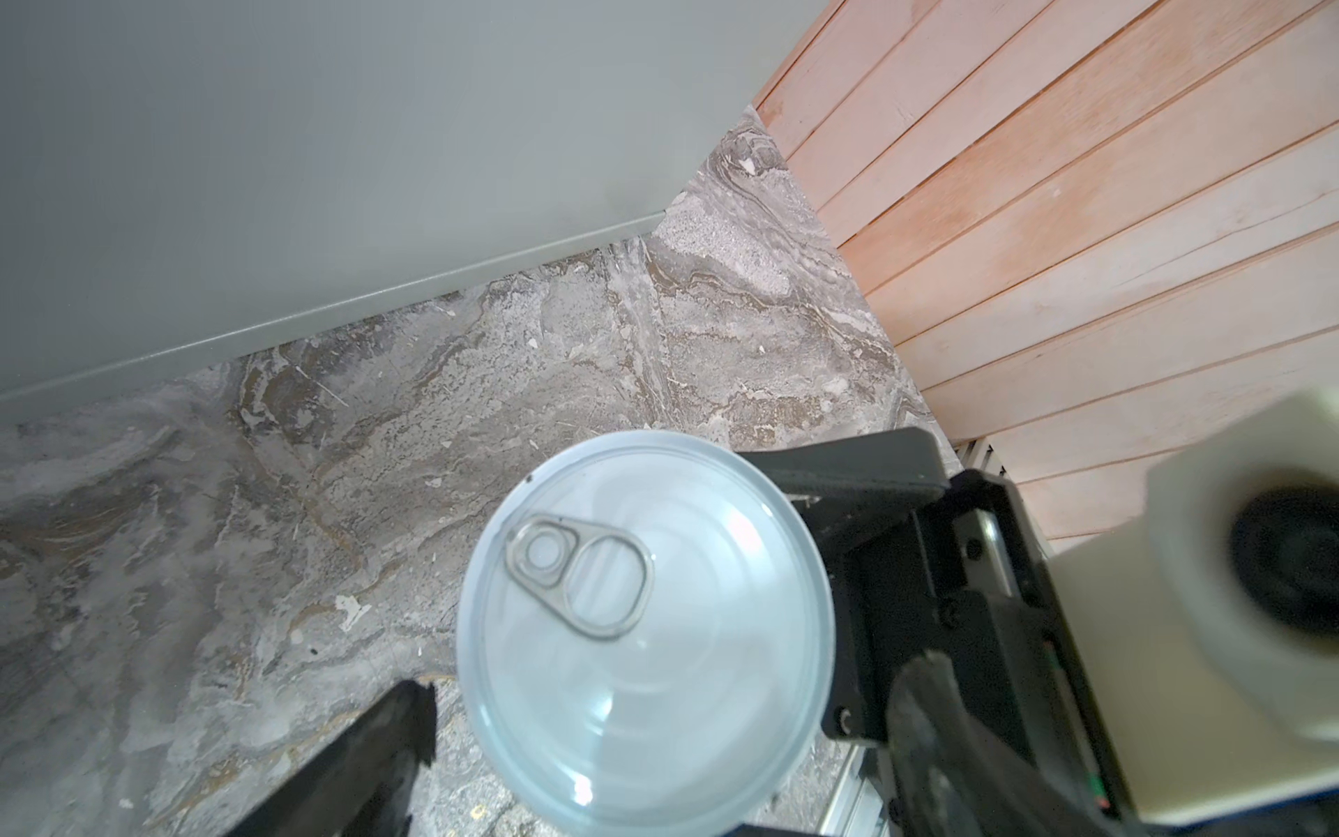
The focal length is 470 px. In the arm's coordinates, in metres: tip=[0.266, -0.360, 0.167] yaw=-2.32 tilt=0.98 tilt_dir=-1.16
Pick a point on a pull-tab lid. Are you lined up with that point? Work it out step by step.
Pull-tab lid: at (644, 623)
Where the gripper would land if it went straight down: (651, 703)
Gap right in the picture ≈ -0.004 m
Gap up in the picture ≈ 0.014 m
Picture right, in the arm's axes = (cos(yaw), sin(yaw)) = (cos(-2.32), sin(-2.32)) = (-0.681, -0.732)
Picture up, in the arm's axes = (-sin(yaw), cos(yaw)) = (0.732, -0.681)
Move = gap right × picture right + gap up × picture up = -0.004 × (-0.681, -0.732) + 0.014 × (0.732, -0.681) = (0.013, -0.007) m
Target = tip + move = (0.266, -0.360) + (0.013, -0.007) = (0.279, -0.367) m
Length of the move = √(0.013² + (-0.007)²) = 0.015 m
Lined up (within 0.02 m)? 0.015 < 0.02, so yes
